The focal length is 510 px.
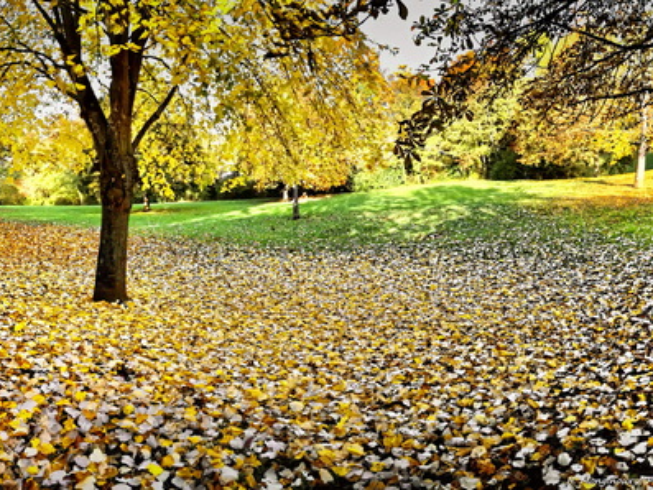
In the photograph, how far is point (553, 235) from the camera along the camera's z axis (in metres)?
19.1

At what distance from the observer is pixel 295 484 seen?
4338 mm

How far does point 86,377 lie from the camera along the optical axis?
246 inches

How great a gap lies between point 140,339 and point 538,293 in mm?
8555

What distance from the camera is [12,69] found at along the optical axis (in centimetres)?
983

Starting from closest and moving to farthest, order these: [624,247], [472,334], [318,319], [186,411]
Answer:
[186,411], [472,334], [318,319], [624,247]

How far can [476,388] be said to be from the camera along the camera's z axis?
6609 millimetres

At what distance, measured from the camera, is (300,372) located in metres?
7.47

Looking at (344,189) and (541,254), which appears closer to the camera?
(541,254)

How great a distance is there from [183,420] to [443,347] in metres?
4.59

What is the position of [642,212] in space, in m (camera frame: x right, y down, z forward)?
(13.32, -1.35, 21.67)

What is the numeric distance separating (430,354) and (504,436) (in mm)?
2974

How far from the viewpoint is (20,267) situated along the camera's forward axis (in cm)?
1438

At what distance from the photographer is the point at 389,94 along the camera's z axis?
7398 mm

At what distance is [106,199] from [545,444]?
8.81 meters

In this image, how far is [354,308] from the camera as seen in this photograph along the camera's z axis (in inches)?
458

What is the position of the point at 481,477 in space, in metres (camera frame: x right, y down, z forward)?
(1.34, 2.02, 4.44)

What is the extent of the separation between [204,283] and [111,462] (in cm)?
1039

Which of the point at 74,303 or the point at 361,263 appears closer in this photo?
the point at 74,303

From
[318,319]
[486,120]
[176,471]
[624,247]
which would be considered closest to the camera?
[176,471]

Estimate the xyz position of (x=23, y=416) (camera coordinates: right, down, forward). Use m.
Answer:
(-2.95, 1.68, 4.96)

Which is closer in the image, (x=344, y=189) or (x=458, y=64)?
(x=458, y=64)

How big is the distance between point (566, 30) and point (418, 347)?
5.46 m
